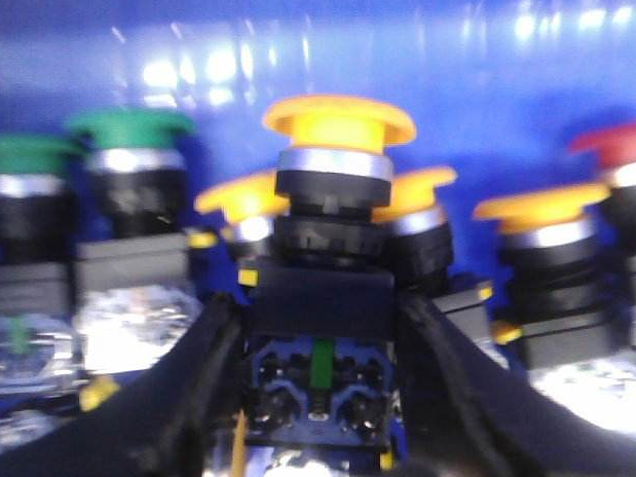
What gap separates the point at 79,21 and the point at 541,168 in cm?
17.5

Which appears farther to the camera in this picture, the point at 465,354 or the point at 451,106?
the point at 451,106

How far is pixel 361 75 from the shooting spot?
182 millimetres

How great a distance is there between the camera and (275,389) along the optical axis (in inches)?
4.71

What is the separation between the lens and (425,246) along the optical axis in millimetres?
153

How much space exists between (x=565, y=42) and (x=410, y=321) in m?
0.131

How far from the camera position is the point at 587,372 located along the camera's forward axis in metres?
0.154

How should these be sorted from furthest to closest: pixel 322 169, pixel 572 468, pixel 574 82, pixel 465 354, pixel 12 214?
pixel 574 82 → pixel 12 214 → pixel 322 169 → pixel 465 354 → pixel 572 468

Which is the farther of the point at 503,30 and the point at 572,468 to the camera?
the point at 503,30

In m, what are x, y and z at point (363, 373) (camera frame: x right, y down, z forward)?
(0.011, 0.032, 0.121)

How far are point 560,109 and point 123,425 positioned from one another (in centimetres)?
17.2

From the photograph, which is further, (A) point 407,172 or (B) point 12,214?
(A) point 407,172

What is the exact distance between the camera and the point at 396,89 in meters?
0.181

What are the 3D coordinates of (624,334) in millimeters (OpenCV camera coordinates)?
(93, 29, 156)

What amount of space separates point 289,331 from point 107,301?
6.5 cm

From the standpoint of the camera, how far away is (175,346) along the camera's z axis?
9.6cm

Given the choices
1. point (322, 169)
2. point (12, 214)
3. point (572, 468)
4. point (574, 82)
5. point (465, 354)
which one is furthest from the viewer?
point (574, 82)

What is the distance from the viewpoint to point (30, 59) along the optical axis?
182 mm

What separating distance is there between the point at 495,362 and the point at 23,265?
0.134 metres

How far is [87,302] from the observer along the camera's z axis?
0.499 feet

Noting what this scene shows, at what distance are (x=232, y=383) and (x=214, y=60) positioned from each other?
122mm

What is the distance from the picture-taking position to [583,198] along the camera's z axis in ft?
0.483

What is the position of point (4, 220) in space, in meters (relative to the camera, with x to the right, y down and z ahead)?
(-0.093, -0.005, 0.150)
